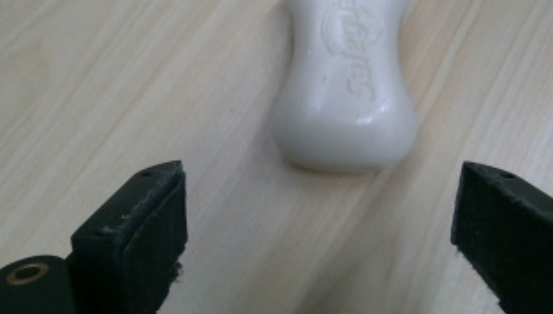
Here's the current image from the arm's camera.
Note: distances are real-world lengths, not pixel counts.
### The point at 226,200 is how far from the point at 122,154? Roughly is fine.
The distance of the point at 122,154 from the point at 226,200 is about 50 mm.

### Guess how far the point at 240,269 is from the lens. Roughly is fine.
The distance from the camera to the point at 240,269 is 144 mm.

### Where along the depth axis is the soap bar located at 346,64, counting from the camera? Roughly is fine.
The soap bar located at 346,64 appears at a camera distance of 134 mm.

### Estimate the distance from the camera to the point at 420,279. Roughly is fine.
The range from the camera to the point at 420,279 is 137 mm.

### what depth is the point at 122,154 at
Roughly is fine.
The camera is separated from the point at 122,154 by 163 mm.

